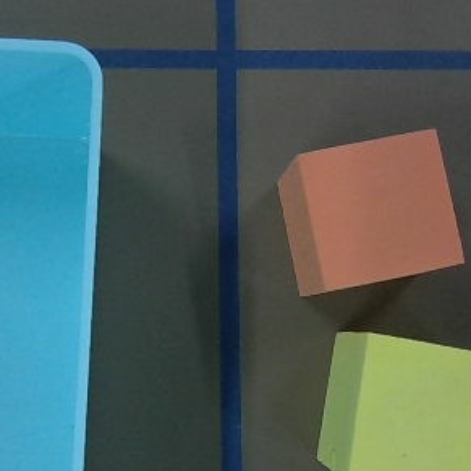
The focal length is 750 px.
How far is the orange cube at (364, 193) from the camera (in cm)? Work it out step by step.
Physical span: about 6.1 cm
Endpoints: (354, 143), (383, 281)
Apparent span = sqrt((383 - 354)^2 + (281 - 143)^2) = 141 px
Distance = focal length * physical span / apparent span = 750 * 6.1 / 141 = 32.4 cm
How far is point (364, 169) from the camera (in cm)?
32.6
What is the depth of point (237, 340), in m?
0.38
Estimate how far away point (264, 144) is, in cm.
38.3
